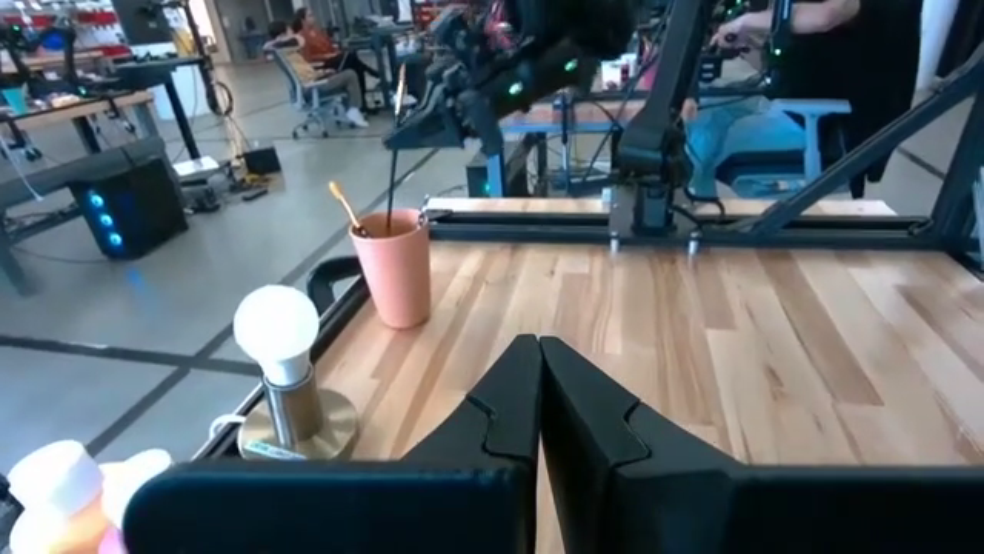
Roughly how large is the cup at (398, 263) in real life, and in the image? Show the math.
Actual span ≈ 13.5 cm
Endpoints: (382, 213), (419, 324)
Span in the image = √((419 − 382)² + (324 − 213)²) = 117 px
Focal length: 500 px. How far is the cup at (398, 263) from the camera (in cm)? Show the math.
Depth = focal length × actual span / span in the image = 500 × 13.5 / 117 = 57.7 cm
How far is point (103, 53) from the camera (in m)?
3.420
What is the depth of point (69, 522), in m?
0.214
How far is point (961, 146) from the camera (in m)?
0.587
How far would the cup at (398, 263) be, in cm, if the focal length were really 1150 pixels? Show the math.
Depth = focal length × actual span / span in the image = 1150 × 13.5 / 117 = 132.7 cm
